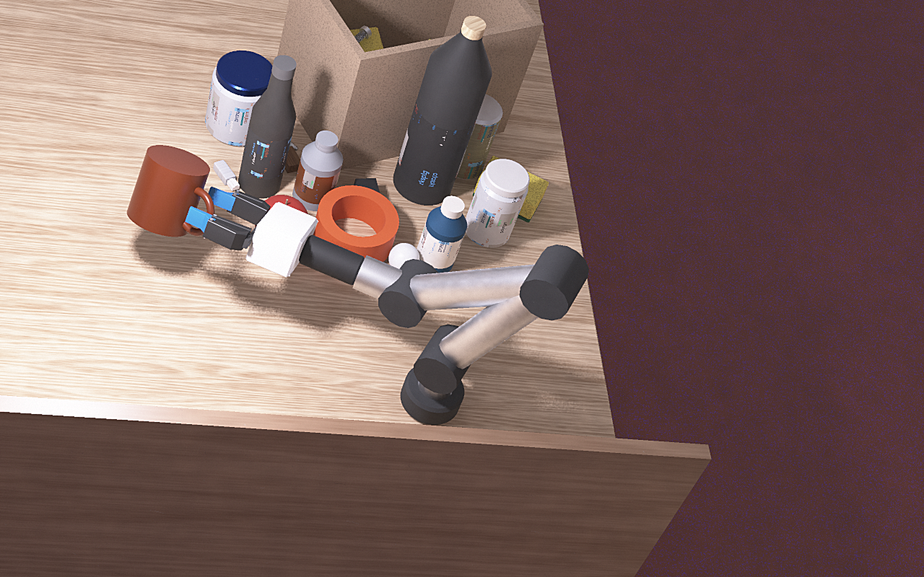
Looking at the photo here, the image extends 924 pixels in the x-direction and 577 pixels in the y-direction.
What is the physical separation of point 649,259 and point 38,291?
1.521 meters

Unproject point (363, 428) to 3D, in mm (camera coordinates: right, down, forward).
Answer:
(-107, 152, 1707)

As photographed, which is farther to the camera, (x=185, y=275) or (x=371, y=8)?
(x=371, y=8)

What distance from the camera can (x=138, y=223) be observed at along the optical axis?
1966 mm

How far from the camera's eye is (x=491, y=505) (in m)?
1.835

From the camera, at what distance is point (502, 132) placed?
2407 millimetres

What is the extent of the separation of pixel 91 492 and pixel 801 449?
1.635 m

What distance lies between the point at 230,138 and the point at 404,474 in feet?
2.239

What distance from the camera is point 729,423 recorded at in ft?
9.783

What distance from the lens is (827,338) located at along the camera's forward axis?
319.0cm

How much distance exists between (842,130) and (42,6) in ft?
6.515

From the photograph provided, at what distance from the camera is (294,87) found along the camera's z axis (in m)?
2.302

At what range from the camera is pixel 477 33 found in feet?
6.758

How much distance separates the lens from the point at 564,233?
2.301m

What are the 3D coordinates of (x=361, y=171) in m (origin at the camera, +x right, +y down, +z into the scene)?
(-0.146, -0.171, 2.280)

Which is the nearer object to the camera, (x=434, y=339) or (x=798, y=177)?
(x=434, y=339)
